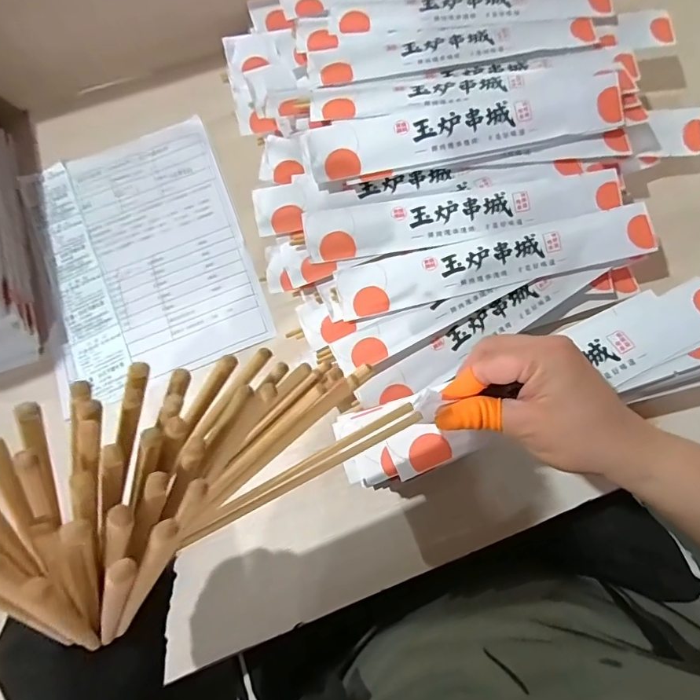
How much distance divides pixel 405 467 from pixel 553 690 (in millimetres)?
153

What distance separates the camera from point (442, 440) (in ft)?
1.09

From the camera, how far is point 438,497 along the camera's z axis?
38.0 cm

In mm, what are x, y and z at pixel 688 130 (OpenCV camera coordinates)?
(329, -214, 412)

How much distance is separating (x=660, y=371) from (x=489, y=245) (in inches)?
6.63

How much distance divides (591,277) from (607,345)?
0.08m

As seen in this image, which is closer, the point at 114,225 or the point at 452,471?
the point at 452,471

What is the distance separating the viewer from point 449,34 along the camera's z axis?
444 mm

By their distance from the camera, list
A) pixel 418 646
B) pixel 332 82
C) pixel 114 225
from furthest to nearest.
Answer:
pixel 114 225
pixel 332 82
pixel 418 646

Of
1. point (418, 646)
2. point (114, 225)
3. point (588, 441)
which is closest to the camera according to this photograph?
point (588, 441)

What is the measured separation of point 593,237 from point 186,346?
38.8 cm

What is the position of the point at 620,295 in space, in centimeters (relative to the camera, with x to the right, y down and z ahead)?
(25.1, -5.1, 40.0)

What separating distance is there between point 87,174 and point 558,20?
0.52 m

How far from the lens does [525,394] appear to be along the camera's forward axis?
272mm

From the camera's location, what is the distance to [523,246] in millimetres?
385

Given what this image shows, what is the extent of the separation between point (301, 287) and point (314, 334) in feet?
0.14

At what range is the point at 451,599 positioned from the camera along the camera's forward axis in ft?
1.18

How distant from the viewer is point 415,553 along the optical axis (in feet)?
1.23

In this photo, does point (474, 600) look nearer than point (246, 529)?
Yes

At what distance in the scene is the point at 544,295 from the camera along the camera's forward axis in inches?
15.30

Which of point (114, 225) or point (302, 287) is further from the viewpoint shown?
point (114, 225)

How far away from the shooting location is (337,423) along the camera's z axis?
0.36 m

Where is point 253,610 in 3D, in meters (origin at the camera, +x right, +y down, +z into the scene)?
(-0.074, 0.209, 0.382)
